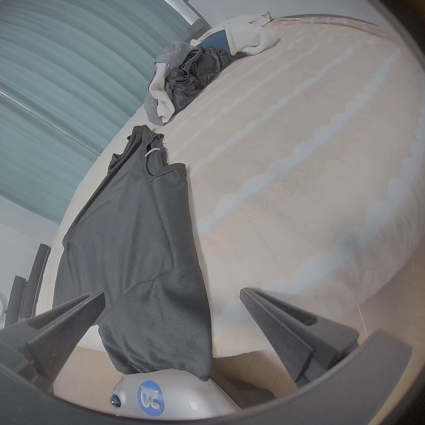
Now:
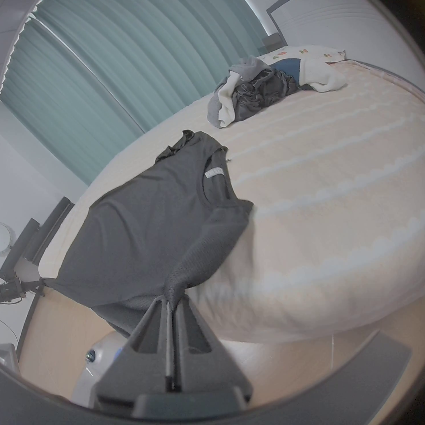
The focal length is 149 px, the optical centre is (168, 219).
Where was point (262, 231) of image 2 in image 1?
[241, 227]
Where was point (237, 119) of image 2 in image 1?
[177, 109]
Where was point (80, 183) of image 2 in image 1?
[52, 224]
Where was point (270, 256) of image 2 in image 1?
[263, 258]
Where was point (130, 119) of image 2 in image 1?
[82, 146]
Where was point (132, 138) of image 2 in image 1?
[88, 164]
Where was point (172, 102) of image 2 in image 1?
[116, 118]
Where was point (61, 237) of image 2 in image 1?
[46, 288]
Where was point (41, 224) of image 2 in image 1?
[27, 278]
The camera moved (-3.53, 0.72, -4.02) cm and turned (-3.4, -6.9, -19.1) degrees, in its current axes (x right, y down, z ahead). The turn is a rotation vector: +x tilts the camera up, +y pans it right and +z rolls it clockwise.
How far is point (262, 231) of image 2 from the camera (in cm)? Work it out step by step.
Same point in image 1: (241, 227)
Lens distortion: too large to triangulate
Estimated depth ≈ 14.4 cm
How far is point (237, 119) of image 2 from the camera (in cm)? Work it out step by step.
Same point in image 1: (177, 109)
Lens distortion: too large to triangulate
Estimated depth ≈ 33.6 cm
